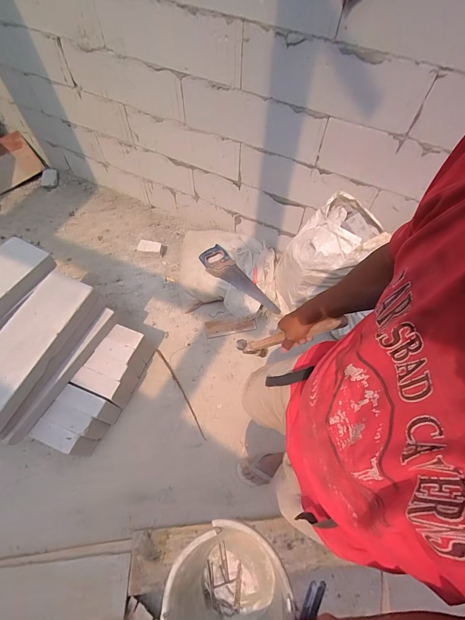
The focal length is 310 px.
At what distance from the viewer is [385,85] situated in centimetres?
98.2

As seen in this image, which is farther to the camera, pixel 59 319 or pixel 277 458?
pixel 277 458

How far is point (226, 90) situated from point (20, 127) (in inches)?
50.62

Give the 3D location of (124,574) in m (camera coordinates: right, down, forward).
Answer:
(-0.368, 0.900, 1.063)

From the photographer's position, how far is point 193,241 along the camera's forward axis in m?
1.634

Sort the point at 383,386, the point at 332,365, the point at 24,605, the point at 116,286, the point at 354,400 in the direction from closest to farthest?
the point at 383,386
the point at 354,400
the point at 332,365
the point at 24,605
the point at 116,286

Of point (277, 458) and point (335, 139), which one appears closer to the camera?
point (335, 139)

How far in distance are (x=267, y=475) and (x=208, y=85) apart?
1.516 meters

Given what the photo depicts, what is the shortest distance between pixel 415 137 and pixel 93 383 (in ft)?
4.799

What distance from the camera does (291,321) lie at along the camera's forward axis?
70.6 cm

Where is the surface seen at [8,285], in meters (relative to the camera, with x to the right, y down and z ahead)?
(-0.821, -0.089, 1.145)

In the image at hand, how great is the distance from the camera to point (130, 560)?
109.0 centimetres

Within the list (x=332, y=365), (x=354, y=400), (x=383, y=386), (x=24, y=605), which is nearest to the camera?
(x=383, y=386)

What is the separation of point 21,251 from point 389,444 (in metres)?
1.344

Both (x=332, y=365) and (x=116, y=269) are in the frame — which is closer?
(x=332, y=365)

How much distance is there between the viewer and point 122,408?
135.2 cm

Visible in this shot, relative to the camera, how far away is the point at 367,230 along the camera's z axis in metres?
1.240

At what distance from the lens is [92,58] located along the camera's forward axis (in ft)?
4.014

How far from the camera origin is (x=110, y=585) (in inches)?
41.13

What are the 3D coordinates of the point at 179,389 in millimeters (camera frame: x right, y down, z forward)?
(-240, 359, 1419)

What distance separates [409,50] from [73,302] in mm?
1338

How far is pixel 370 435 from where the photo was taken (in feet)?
1.033

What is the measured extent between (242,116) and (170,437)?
1.334 meters
